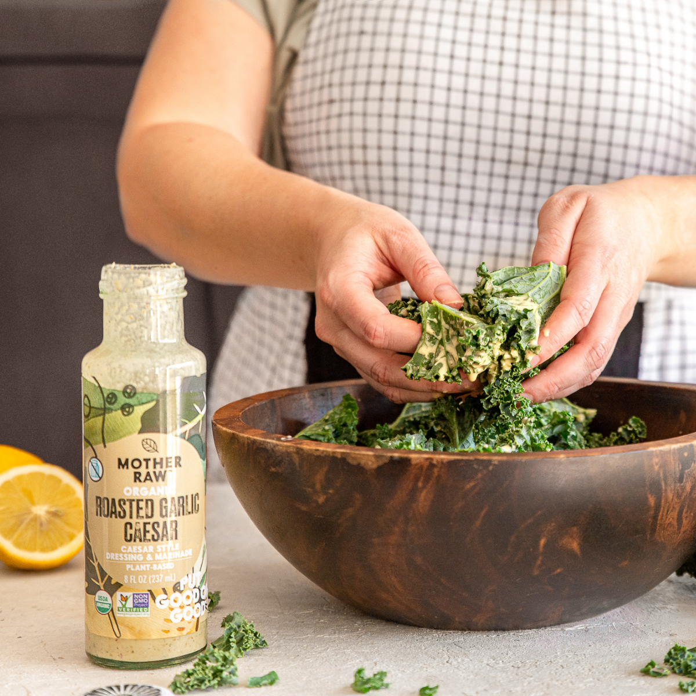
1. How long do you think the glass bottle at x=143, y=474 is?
173 mm
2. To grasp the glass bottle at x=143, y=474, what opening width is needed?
52 mm
